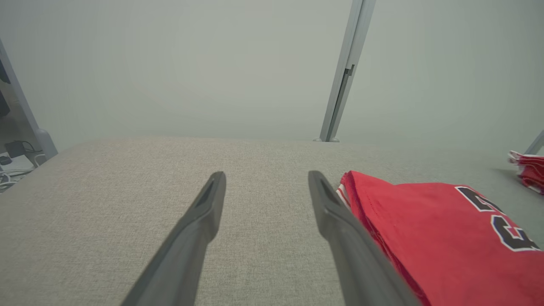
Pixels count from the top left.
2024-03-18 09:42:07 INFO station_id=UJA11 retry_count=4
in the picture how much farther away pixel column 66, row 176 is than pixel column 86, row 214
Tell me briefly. It's 6.4 cm deeper.
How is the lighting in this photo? The lighting is soft and even, with a slightly hazy, washed-out look.
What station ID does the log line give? UJA11
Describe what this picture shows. Two dark gripper fingers reach over a pale, speckled flat surface with folded red cloth on the right side, in front of a plain pale backdrop.
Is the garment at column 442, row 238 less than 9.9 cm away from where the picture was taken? no
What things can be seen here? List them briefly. Gripper fingers, red fabric, pale surface, metal post, cables
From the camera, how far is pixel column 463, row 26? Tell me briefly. The camera is 63.4 cm from pixel column 463, row 26.
